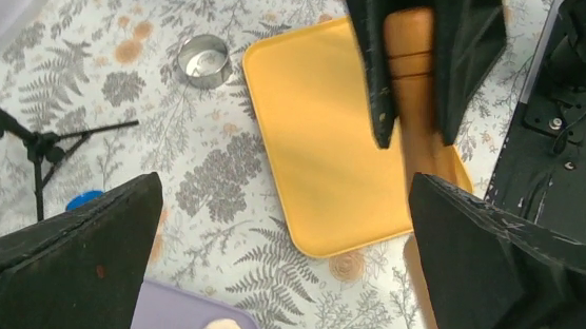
- distance from fingertips to the yellow tray at column 337, row 175: 41 centimetres
- the wooden rolling pin left/right from fingers: right: 8 centimetres
- lateral correction for the purple tray at column 173, row 312: left
